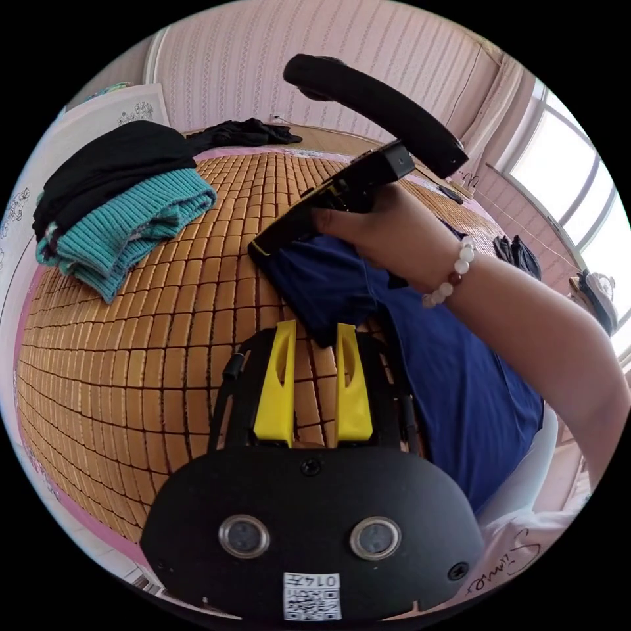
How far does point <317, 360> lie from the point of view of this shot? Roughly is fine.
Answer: 18cm
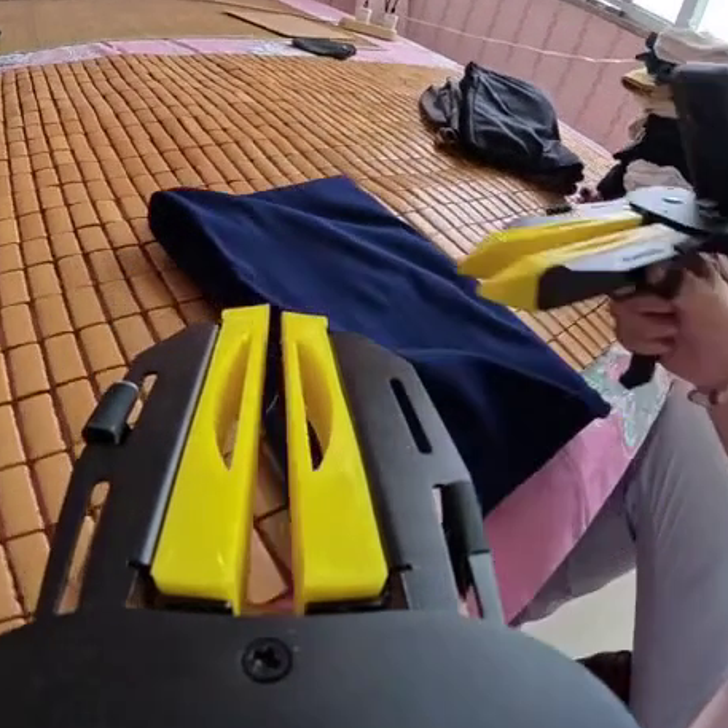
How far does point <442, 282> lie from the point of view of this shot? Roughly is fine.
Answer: 37cm
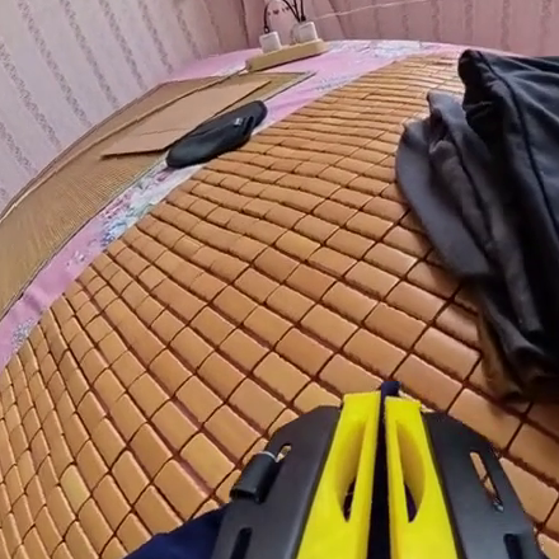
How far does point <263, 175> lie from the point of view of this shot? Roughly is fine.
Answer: 44cm
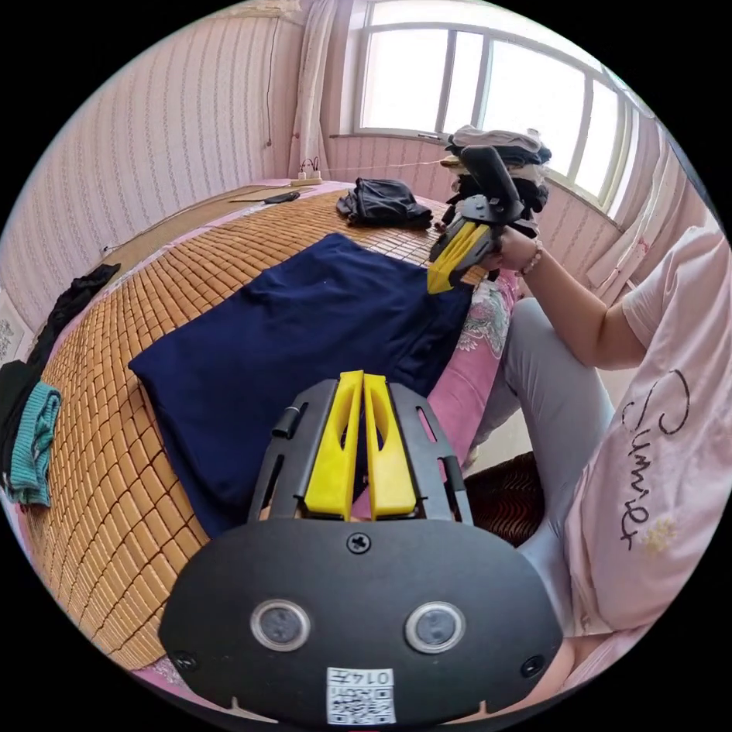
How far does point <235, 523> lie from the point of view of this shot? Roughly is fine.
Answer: 14cm
